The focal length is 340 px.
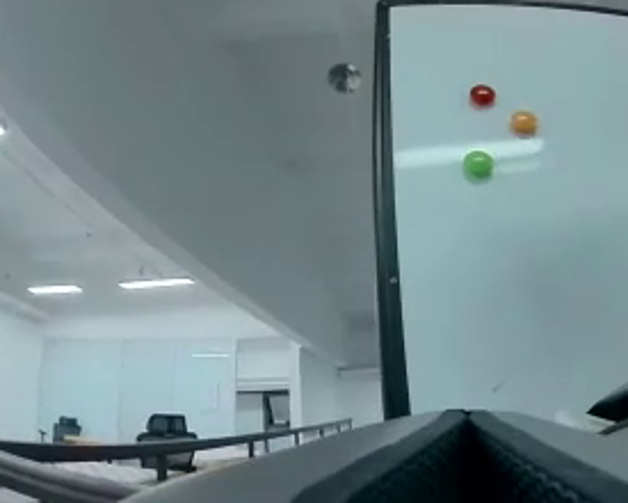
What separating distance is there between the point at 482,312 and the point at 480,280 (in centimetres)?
2.7

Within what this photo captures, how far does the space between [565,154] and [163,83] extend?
237.1 centimetres

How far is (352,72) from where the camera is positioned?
6.110 ft

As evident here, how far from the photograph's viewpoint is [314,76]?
2.71m

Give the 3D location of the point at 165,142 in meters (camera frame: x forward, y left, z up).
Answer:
(2.189, 0.934, 0.641)

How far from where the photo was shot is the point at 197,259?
2.58 meters

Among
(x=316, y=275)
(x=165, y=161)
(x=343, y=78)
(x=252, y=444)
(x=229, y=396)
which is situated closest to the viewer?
(x=343, y=78)

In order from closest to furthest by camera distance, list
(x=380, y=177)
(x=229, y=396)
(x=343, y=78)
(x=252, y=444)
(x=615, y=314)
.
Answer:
1. (x=615, y=314)
2. (x=380, y=177)
3. (x=343, y=78)
4. (x=252, y=444)
5. (x=229, y=396)

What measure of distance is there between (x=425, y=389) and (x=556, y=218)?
19.0cm

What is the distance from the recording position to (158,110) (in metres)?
2.10

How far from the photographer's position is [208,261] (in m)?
2.69

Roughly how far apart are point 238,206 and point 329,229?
52.23 inches

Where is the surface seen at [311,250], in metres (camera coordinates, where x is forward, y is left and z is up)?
(4.098, 0.028, 0.012)

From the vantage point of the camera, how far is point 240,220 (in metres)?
2.99

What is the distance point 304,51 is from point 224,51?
1.972 feet

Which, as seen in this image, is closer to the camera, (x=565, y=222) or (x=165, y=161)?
(x=565, y=222)

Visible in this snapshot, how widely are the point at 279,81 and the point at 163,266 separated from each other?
10.603 feet

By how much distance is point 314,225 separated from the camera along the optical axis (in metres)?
3.97

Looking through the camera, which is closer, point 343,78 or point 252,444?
point 343,78

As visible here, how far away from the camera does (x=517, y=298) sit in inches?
9.33

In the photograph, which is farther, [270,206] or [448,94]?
[270,206]

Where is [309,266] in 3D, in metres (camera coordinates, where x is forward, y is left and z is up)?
(4.091, 0.055, -0.169)

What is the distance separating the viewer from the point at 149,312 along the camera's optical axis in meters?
5.47
